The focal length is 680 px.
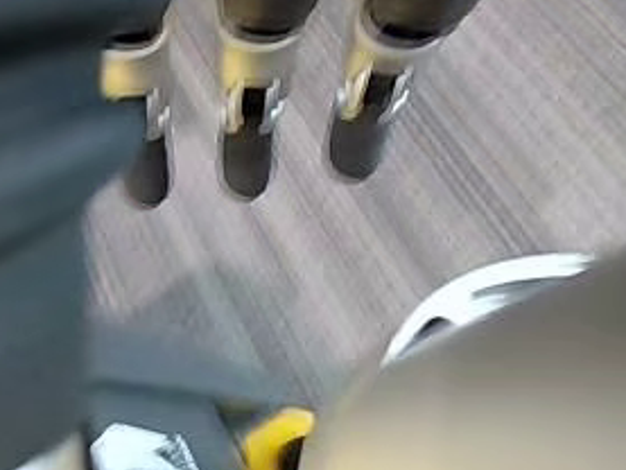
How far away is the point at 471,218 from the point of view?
0.61 meters

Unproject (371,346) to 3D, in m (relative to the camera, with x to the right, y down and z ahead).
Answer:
(0.048, 0.098, 0.611)

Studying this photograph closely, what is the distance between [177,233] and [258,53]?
0.59 meters

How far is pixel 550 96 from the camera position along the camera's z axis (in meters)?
0.62

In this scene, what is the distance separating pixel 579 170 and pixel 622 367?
1.824 feet

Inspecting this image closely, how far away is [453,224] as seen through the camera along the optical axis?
0.62 metres

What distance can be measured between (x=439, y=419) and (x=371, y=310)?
1.766 feet

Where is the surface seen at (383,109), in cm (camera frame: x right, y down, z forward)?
(1.5, -2.8, 15.8)

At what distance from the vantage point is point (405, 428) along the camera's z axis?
0.09m

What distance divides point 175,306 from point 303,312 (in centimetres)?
14.0

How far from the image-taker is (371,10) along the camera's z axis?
4.81 inches

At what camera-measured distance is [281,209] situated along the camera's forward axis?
0.68m

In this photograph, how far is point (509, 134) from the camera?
24.40 inches

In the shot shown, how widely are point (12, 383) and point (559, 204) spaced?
577 mm

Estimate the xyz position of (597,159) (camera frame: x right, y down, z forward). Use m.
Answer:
(0.220, -0.059, 0.589)

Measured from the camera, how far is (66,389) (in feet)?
0.20

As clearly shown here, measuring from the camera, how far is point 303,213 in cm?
66.7
